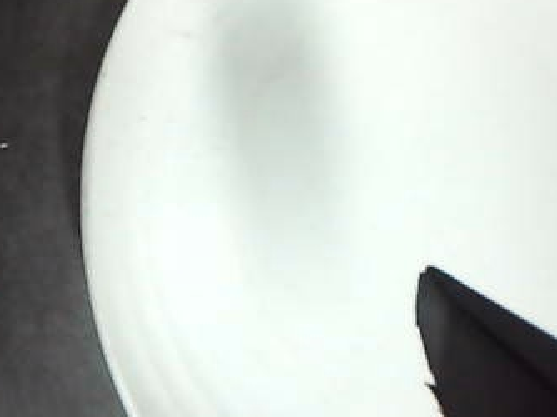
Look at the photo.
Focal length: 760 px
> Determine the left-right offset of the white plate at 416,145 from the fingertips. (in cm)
right: 6.8
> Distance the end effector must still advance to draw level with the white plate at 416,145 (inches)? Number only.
3.7
